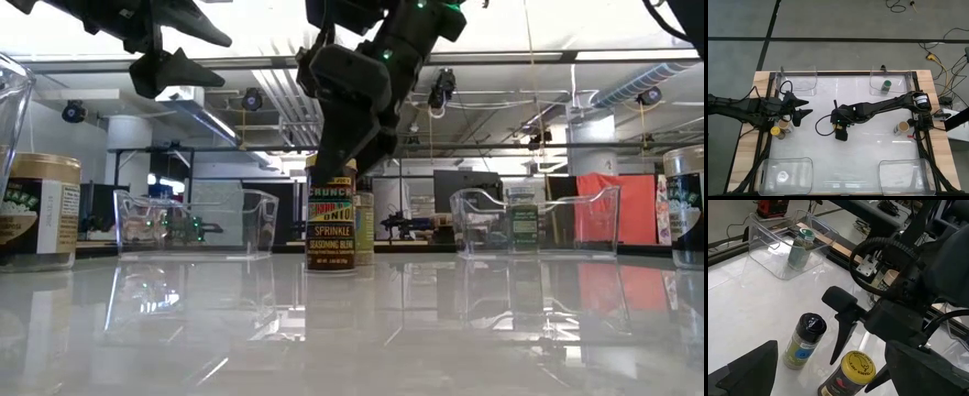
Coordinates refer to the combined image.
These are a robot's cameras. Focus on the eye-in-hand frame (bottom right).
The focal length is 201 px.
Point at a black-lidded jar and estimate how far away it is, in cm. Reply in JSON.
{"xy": [804, 341], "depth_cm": 30.8}
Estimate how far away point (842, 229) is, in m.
3.69
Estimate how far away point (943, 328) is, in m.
0.66
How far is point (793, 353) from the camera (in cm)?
33.4
